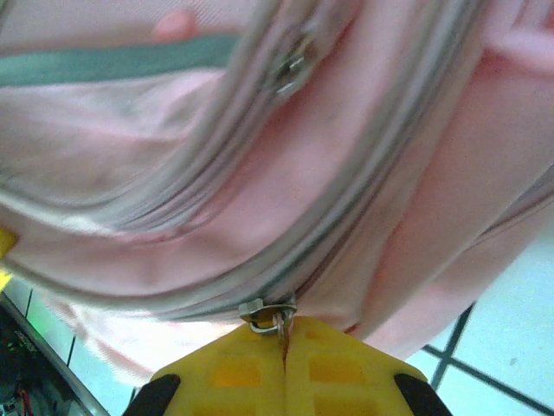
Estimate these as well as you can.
(1) Quick one: depth of pixel (x=15, y=305)?
Solution: 0.410 meters
(2) Find the distance between pixel (x=293, y=328) and the camera.
Solution: 0.083 meters
(3) nearer the camera? pixel (x=455, y=340) or pixel (x=224, y=378)
Solution: pixel (x=224, y=378)
(4) Can you tell how far pixel (x=430, y=344) is from the camera?
Solution: 0.173 meters
(5) How far is pixel (x=280, y=358) from where the picture was taken?
Solution: 0.069 meters
(6) What's the distance from my viewpoint to pixel (x=92, y=354)?
Solution: 0.326 meters
(7) So how far is pixel (x=293, y=328) from pixel (x=224, y=378)?
Solution: 0.021 meters
